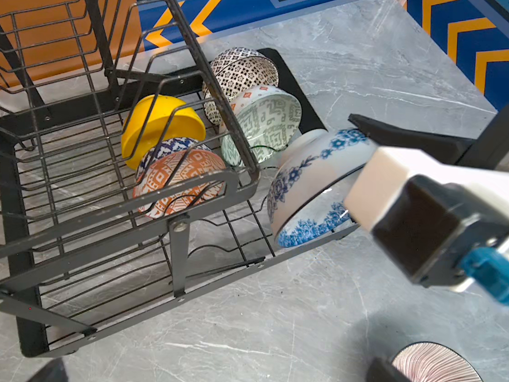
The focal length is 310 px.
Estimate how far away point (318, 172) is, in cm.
20.3
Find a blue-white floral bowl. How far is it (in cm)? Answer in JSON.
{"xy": [309, 179], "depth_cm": 20.6}
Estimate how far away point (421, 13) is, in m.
0.687
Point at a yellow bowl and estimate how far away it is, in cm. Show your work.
Location: (161, 122)
Edge pixels: (121, 142), (194, 109)
Size in pixels = √((194 − 121)² + (142 − 109)²) = 80 px
Real size ≈ 9.3 cm
Distance = focal length × real size / size in pixels = 310 × 9.3 / 80 = 36.0 cm
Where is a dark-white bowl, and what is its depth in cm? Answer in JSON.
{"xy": [239, 69], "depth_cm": 39.2}
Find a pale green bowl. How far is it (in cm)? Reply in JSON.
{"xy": [263, 122], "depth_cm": 45.7}
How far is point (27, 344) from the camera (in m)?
0.302
